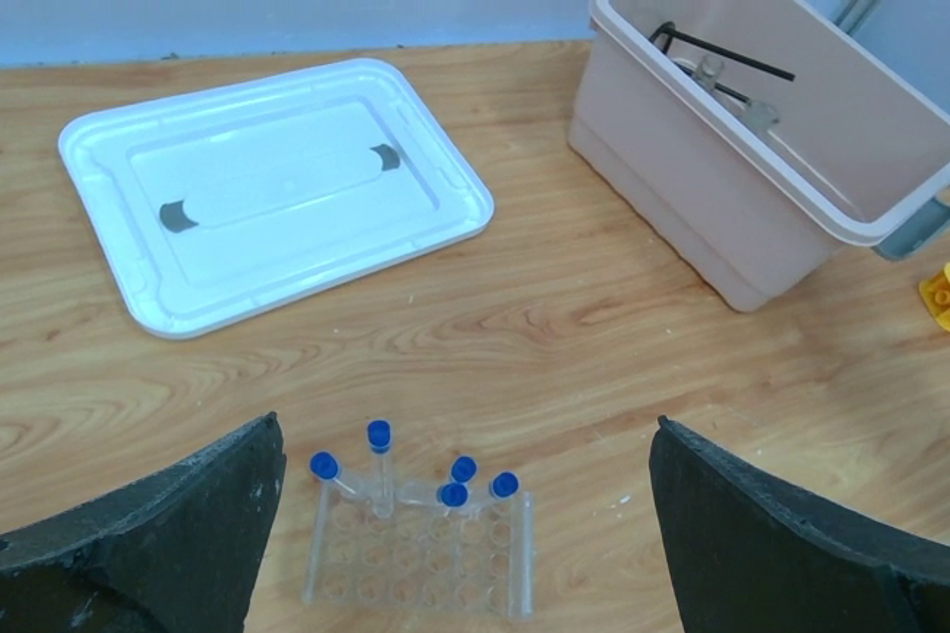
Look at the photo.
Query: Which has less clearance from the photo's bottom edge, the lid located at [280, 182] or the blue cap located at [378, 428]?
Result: the blue cap
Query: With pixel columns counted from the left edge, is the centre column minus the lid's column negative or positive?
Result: positive
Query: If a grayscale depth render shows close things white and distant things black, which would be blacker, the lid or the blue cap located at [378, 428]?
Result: the lid
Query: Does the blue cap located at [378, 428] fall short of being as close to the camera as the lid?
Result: no
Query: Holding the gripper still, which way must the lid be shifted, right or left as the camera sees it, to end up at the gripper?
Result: right
